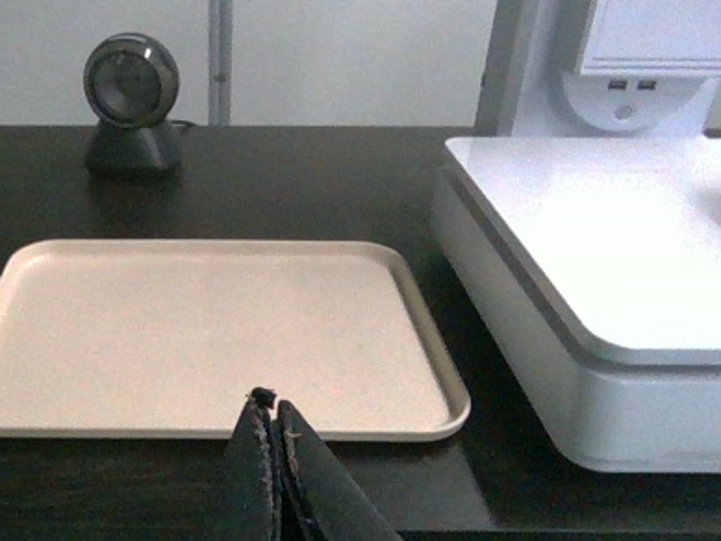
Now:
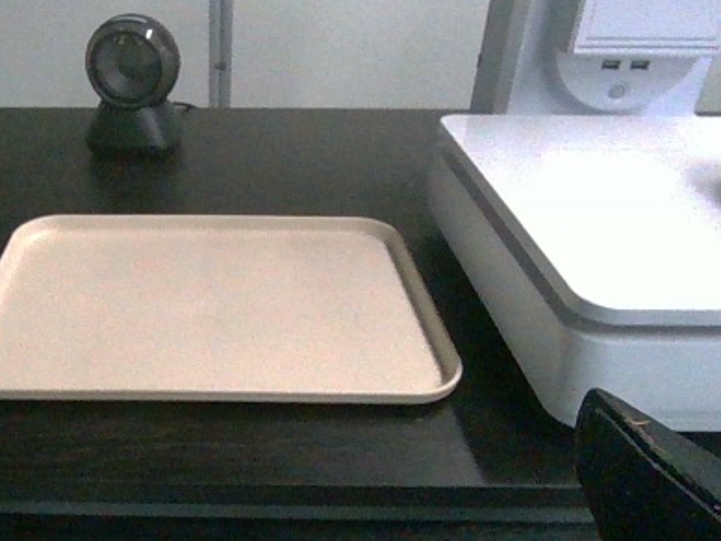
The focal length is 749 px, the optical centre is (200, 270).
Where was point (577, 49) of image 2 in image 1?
[583, 70]
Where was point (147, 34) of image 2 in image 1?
[146, 53]
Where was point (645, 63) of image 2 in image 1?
[653, 84]
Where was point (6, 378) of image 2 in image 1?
[1, 414]
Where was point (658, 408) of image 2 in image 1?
[670, 450]
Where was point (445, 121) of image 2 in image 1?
[450, 144]
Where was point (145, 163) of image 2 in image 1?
[144, 185]
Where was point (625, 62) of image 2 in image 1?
[632, 82]
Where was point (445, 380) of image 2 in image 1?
[453, 417]
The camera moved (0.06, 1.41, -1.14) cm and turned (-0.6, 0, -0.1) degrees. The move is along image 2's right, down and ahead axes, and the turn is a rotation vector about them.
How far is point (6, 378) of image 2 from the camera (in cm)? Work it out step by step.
Match in image 1: (1, 414)
Lens distortion: small
Without the rotation = (1, 414) rotated by (0.6, 0, 0.1) degrees = (1, 406)
Shift in y = 406 - 378 = 28 px
Pixels from centre = 406 - 270 = 136 px
Depth = (focal length · move down - pixels from centre · move ahead) / shift = (749 · 1.41 - 136 · (-1.14)) / 28 = (1056.09 - (-155.04)) / 28 = 1211.13 / 28 = 43.3 cm
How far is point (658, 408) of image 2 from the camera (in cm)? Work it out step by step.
Match in image 1: (670, 450)
Lens distortion: small
Without the rotation = (670, 450) rotated by (0.6, 0, 0.1) degrees = (669, 443)
Shift in y = 443 - 408 = 35 px
Pixels from centre = 443 - 270 = 173 px
Depth = (focal length · move down - pixels from centre · move ahead) / shift = (749 · 1.41 - 173 · (-1.14)) / 35 = (1056.09 - (-197.22)) / 35 = 1253.31 / 35 = 35.8 cm
